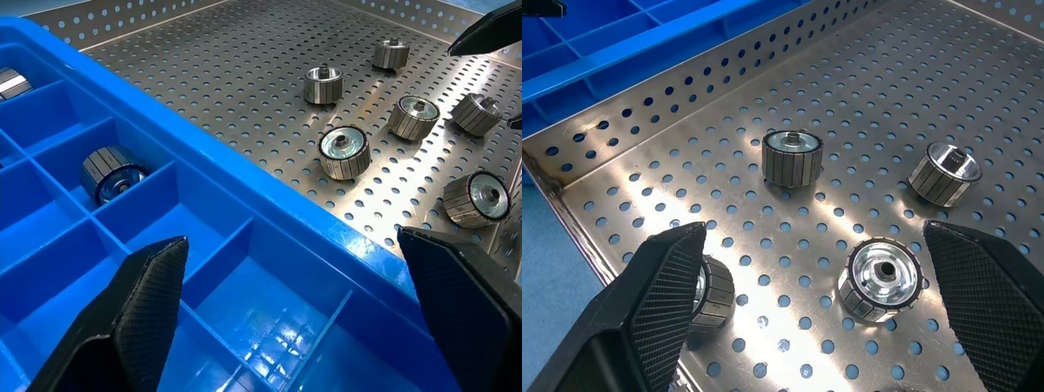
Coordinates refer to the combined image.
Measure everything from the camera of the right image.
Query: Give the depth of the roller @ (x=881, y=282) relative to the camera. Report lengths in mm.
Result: I'd estimate 160 mm.
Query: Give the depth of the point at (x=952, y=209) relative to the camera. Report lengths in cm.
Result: Somewhere near 21.7 cm.
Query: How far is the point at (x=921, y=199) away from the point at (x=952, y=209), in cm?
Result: ~2.0 cm
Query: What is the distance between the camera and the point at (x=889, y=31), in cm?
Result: Somewhere near 32.8 cm.
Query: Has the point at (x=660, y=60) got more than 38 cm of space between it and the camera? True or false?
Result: false
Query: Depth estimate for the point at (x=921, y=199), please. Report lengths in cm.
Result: About 22.1 cm.
